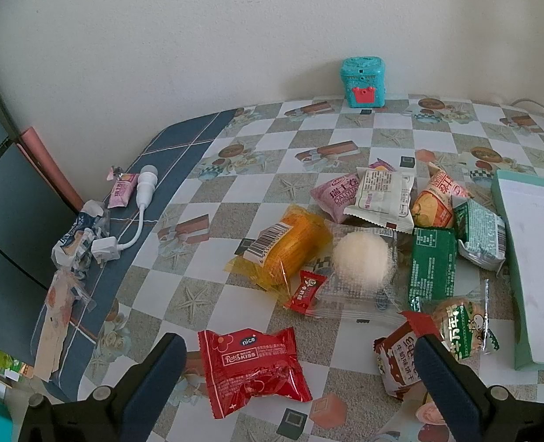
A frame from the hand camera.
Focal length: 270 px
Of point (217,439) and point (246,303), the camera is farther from point (246,303).
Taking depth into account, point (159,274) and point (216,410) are 21.9 cm apart.
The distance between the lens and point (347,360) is 19.7 cm.
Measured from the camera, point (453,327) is 15.6 cm away.
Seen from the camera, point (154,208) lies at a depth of 45.1 cm.
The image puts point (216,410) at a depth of 16.0 cm.
